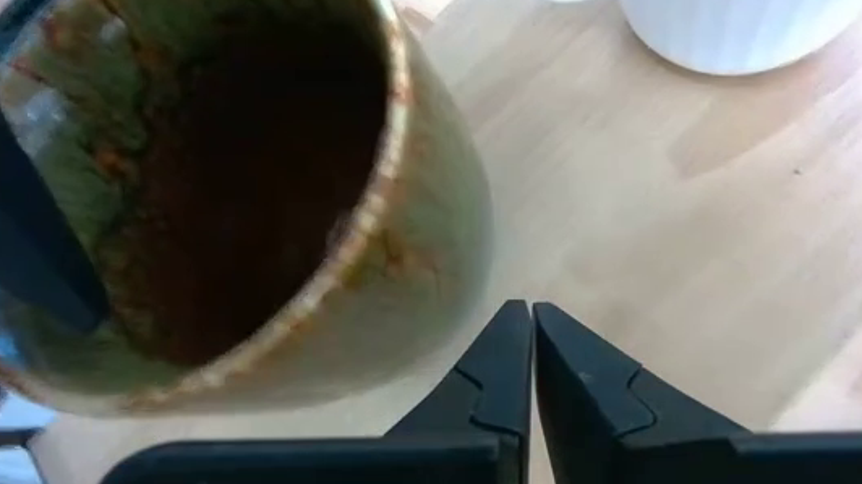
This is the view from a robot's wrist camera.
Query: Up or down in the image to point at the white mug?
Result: up
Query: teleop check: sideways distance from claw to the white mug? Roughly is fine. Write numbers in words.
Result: right six centimetres
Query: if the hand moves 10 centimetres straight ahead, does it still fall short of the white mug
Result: no
